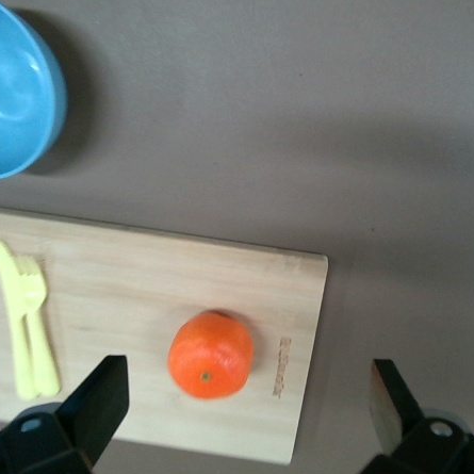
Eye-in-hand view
depth of the orange
A) 341 mm
B) 141 mm
C) 219 mm
Answer: A) 341 mm
Planning a pinch grasp on the orange: how wide is it?
A) 70 mm
B) 35 mm
Answer: A) 70 mm
